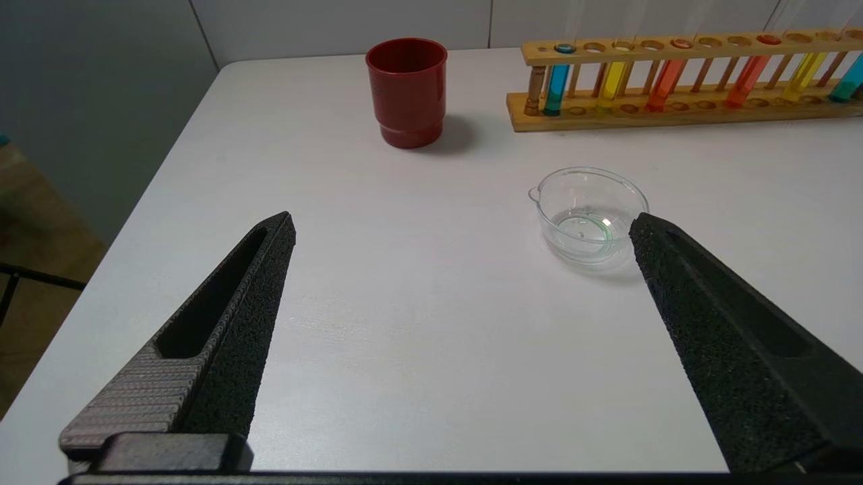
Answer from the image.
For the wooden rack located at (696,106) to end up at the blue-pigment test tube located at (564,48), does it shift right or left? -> left
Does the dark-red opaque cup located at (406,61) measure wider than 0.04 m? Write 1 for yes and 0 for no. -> 1
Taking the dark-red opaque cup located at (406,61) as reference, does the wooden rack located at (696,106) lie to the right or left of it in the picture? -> right
